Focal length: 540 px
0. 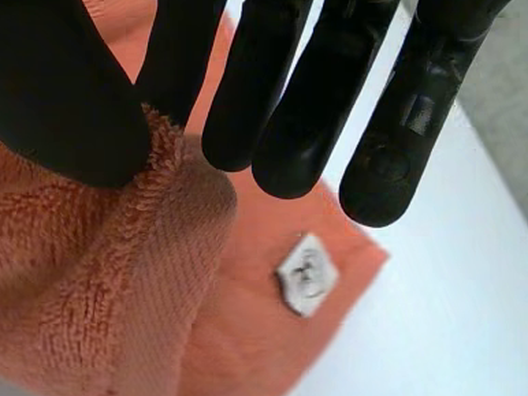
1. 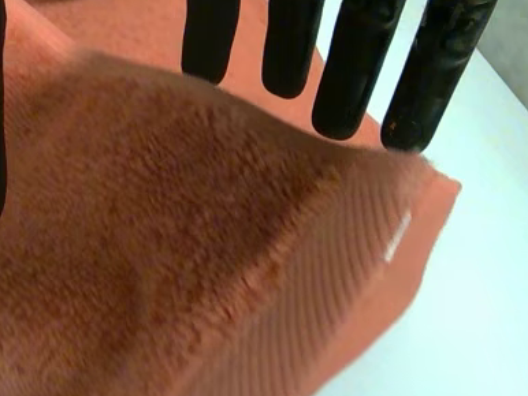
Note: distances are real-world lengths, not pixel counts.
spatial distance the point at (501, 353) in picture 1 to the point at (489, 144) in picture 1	21.3 centimetres
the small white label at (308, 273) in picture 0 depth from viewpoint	31.3 centimetres
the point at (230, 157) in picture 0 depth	14.5 centimetres
